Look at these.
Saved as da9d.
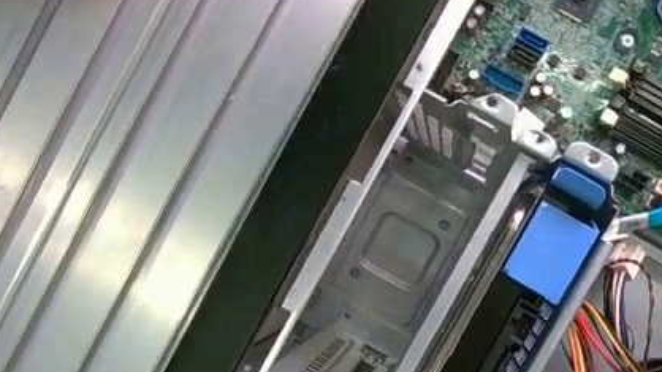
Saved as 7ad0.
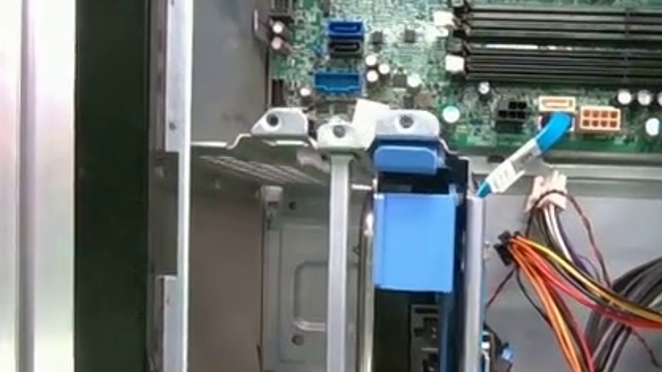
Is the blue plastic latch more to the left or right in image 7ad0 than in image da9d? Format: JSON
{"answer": "left"}
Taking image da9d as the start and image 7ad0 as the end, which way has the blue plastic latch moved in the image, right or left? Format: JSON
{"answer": "left"}
